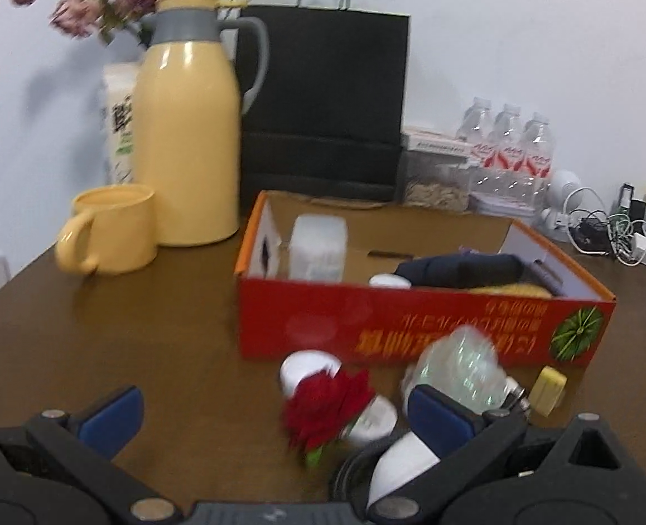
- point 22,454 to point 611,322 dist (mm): 552
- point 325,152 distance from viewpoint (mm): 599
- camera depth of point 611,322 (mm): 420
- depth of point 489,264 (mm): 334
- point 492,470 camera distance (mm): 76
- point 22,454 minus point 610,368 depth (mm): -261
